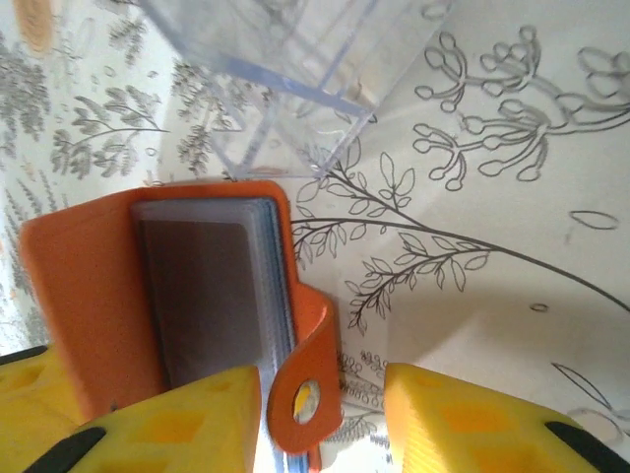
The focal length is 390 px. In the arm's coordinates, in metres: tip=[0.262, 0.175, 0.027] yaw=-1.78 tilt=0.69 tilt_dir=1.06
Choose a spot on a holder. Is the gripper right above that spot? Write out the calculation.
Holder: at (80, 256)
Going straight down, the gripper lands at: (359, 352)
Error right in the image ≈ -0.071 m
Error up in the image ≈ 0.025 m
Image right, in the arm's axes = (cos(yaw), sin(yaw)) = (cos(-1.78), sin(-1.78)) = (-0.208, -0.978)
Image up, in the arm's axes = (-sin(yaw), cos(yaw)) = (0.978, -0.208)
Move = error right × image right + error up × image up = -0.071 × (-0.208, -0.978) + 0.025 × (0.978, -0.208) = (0.039, 0.064) m
Goal = tip + move = (0.262, 0.175) + (0.039, 0.064) = (0.301, 0.239) m
Distance to move = √(0.039² + 0.064²) = 0.075 m
Lined up (within 0.02 m)? 0.075 ≥ 0.02, so no
